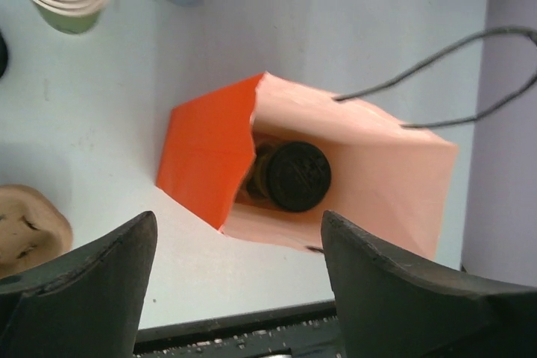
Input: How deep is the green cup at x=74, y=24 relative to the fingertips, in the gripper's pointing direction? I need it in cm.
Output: roughly 26.2 cm
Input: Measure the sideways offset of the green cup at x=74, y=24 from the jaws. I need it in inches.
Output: 6.9 in to the left
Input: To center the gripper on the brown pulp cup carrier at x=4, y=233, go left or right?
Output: left
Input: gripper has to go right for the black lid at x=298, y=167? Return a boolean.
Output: true
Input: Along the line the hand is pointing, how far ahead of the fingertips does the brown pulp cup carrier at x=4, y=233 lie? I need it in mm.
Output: roughly 94 mm
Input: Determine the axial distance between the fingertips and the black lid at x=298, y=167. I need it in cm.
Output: roughly 17.8 cm
